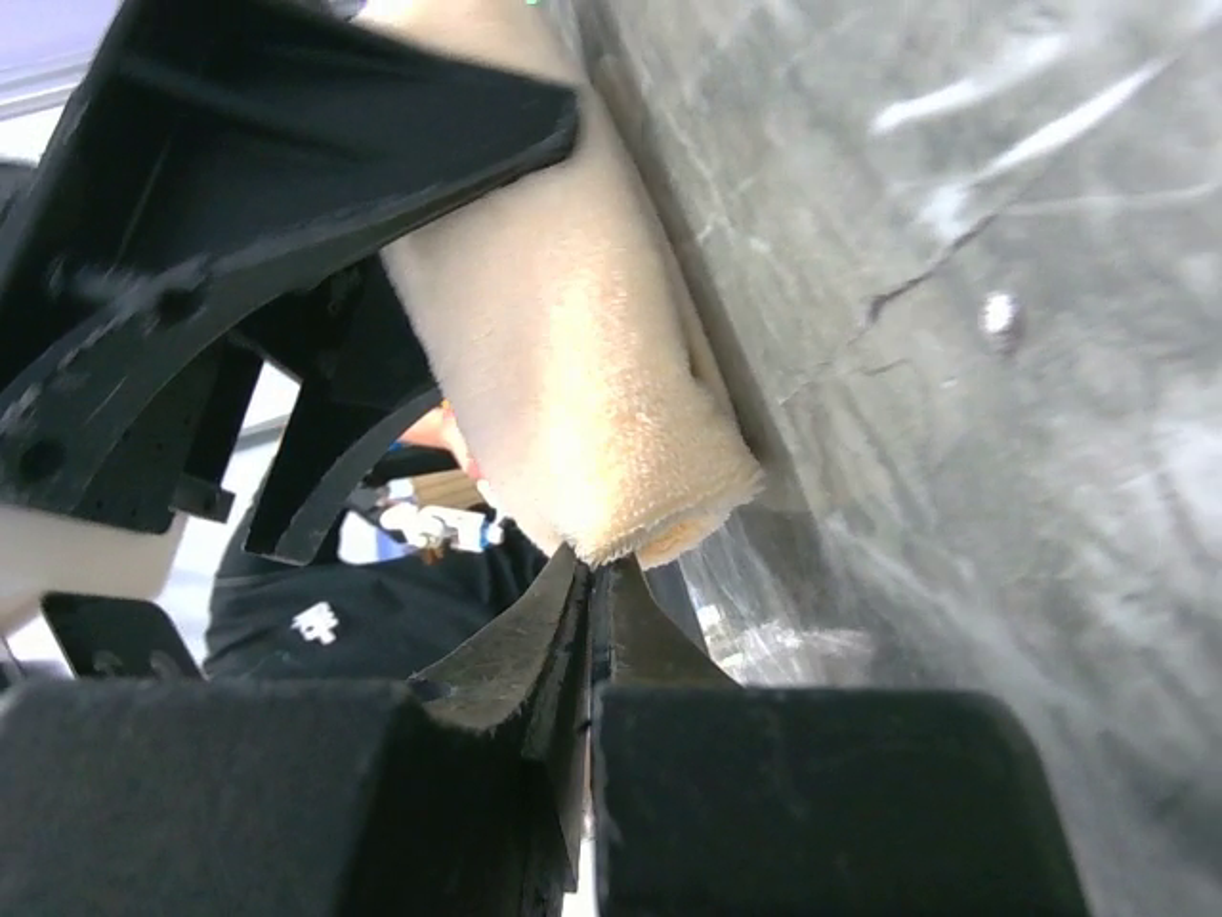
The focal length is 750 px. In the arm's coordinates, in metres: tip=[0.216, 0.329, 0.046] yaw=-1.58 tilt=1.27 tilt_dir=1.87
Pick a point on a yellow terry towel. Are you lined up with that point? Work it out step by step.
Yellow terry towel: at (548, 304)
Going straight down, the gripper lands at: (684, 521)
Error right in the image ≈ -0.041 m
Error up in the image ≈ 0.026 m
Image right, in the arm's axes = (cos(yaw), sin(yaw)) = (cos(-1.58), sin(-1.58)) = (-0.009, -1.000)
Image up, in the arm's axes = (-sin(yaw), cos(yaw)) = (1.000, -0.009)
Move = error right · image right + error up · image up = -0.041 · (-0.009, -1.000) + 0.026 · (1.000, -0.009) = (0.026, 0.041) m
Goal = tip + move = (0.216, 0.329) + (0.026, 0.041) = (0.242, 0.370) m
Distance to move = √(0.026² + 0.041²) = 0.049 m
Lined up (within 0.02 m)? 0.049 ≥ 0.02, so no
